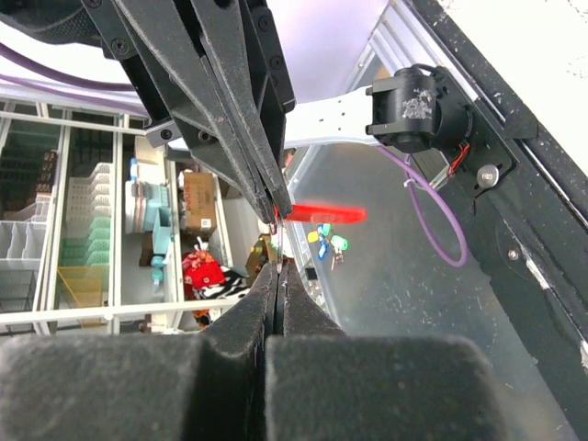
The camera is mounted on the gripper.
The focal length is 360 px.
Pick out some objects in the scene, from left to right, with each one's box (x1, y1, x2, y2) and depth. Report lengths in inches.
1. white plastic basket: [0, 220, 46, 270]; 74.7 in
2. white metal shelf: [0, 111, 245, 335]; 76.0 in
3. white plastic basket: [6, 195, 51, 222]; 78.1 in
4. green plastic basket: [60, 251, 110, 266]; 76.6 in
5. green plastic basket: [63, 228, 110, 247]; 80.4 in
6. green plastic basket: [90, 217, 111, 231]; 82.3 in
7. red cloth: [182, 251, 225, 294]; 79.3 in
8. cardboard box: [184, 173, 217, 237]; 94.2 in
9. black and white cloth: [198, 266, 250, 300]; 81.5 in

